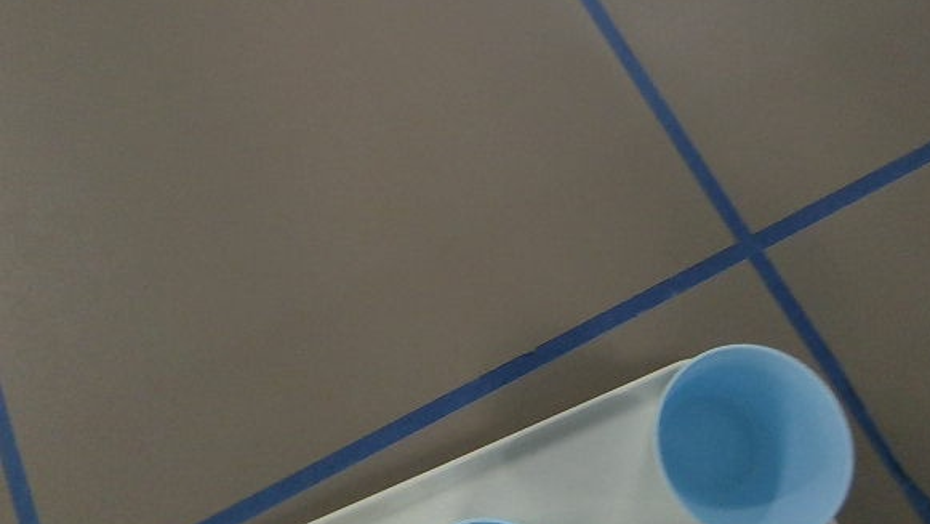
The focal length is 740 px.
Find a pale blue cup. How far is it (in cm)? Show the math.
Position in the image: (753, 435)
Endpoints: (657, 445), (852, 445)
Apparent size = 852 - 657 = 195 px
Real size ~ 7.9 cm
Depth = focal length * real size / apparent size = 740 * 7.9 / 195 = 30.0 cm
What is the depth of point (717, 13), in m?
0.360
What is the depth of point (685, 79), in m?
0.353
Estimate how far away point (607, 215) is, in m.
0.338
